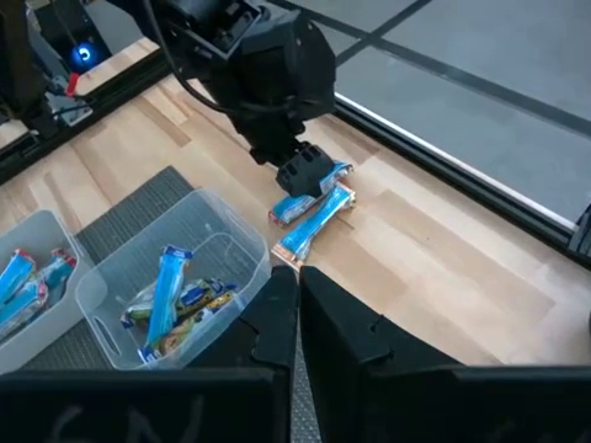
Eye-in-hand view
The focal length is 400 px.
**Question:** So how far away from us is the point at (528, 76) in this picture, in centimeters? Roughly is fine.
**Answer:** 182 centimeters.

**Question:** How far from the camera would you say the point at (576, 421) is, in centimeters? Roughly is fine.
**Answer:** 4 centimeters.

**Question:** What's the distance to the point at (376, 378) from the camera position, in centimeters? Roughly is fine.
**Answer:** 6 centimeters.

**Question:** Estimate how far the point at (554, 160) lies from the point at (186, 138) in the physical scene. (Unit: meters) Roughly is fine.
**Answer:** 1.44 meters.

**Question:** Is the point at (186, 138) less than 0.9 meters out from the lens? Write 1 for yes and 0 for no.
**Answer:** 1

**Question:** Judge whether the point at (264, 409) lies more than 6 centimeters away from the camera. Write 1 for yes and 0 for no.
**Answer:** 0

